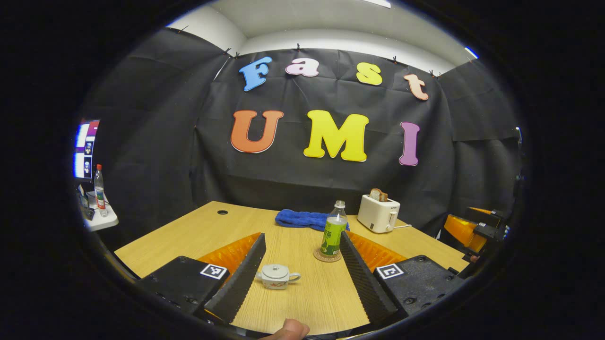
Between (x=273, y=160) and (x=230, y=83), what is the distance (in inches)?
28.74

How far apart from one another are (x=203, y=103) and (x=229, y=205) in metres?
0.782

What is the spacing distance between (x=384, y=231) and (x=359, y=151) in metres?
0.468

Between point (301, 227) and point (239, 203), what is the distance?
410 millimetres

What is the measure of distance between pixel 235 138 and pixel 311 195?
55.9cm

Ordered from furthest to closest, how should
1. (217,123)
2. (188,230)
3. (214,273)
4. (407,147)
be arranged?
1. (217,123)
2. (407,147)
3. (188,230)
4. (214,273)

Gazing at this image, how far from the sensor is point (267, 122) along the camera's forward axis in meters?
0.795

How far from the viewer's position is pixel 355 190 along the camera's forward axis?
73.9cm

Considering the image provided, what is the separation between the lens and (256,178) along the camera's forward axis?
770 mm

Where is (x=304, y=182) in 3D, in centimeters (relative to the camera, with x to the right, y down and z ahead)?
(1.3, 5.1, 75.3)

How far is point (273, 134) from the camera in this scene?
2.579ft

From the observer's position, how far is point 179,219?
1.438 ft

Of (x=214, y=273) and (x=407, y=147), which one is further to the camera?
(x=407, y=147)

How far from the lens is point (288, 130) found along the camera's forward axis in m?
0.782

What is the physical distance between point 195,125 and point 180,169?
33.1 cm

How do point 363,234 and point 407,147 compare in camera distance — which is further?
point 407,147

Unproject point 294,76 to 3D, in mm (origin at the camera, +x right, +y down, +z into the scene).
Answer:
(-46, -696, 776)

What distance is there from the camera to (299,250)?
425 mm

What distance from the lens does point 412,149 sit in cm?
68.1

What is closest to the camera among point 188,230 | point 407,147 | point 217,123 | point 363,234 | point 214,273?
point 214,273

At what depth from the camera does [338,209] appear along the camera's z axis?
1.228 feet

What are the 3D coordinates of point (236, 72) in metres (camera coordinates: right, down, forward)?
(-0.486, -0.844, 0.797)

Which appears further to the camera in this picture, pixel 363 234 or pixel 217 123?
pixel 217 123
